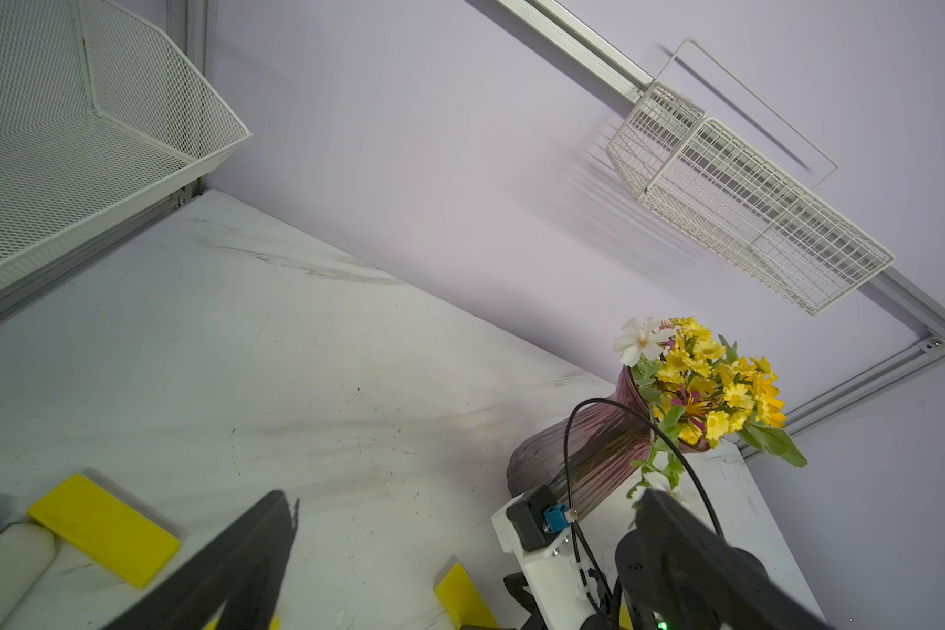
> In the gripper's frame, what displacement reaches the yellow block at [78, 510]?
Left by 281 millimeters, down by 146 millimeters, forward by 103 millimeters
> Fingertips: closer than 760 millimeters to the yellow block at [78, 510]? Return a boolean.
True
